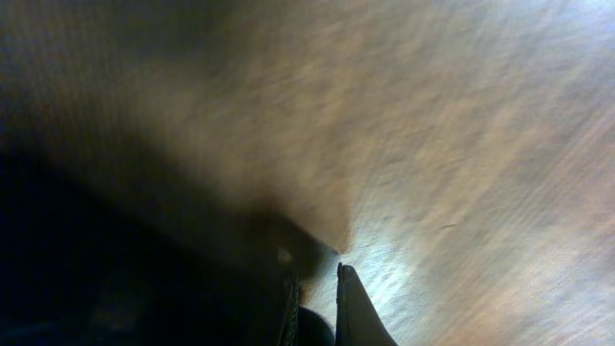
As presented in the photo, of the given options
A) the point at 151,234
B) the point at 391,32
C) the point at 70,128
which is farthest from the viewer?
the point at 151,234

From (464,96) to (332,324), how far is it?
98 mm

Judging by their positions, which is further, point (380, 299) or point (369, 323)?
point (380, 299)

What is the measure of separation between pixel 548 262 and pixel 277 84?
0.093 metres

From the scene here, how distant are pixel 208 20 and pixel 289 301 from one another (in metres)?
0.062

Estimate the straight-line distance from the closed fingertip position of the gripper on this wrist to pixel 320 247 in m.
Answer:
0.013

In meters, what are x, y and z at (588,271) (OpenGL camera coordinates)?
(0.084, -0.029, -0.091)

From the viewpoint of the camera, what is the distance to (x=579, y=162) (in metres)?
0.070

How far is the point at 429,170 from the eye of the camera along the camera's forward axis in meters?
0.075

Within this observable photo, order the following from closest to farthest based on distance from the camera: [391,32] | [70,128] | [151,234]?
[391,32] < [70,128] < [151,234]

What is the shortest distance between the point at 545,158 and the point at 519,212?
0.017m

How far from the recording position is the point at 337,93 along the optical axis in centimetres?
6.6

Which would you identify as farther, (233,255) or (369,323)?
(233,255)

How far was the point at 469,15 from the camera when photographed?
55mm

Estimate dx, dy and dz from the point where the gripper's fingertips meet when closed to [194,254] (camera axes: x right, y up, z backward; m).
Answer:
(-0.037, 0.007, -0.011)

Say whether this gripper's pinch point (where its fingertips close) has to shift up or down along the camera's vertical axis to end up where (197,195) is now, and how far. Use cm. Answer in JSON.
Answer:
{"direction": "up", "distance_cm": 2.8}

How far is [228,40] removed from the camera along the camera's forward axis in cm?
6.2

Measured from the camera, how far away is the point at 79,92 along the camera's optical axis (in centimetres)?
7.2

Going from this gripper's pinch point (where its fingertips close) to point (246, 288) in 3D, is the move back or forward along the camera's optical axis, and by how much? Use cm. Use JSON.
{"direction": "forward", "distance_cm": 2.0}

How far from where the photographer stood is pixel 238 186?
8.5 centimetres

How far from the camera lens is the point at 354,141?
73 millimetres

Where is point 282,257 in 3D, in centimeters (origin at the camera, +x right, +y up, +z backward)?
(-0.7, -2.8, -10.1)

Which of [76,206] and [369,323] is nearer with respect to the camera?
[369,323]

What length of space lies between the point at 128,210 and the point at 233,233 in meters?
0.033

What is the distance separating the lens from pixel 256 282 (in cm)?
11.2

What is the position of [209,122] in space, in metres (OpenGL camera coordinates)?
(-0.023, 0.012, -0.074)

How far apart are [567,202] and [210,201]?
9.3 cm
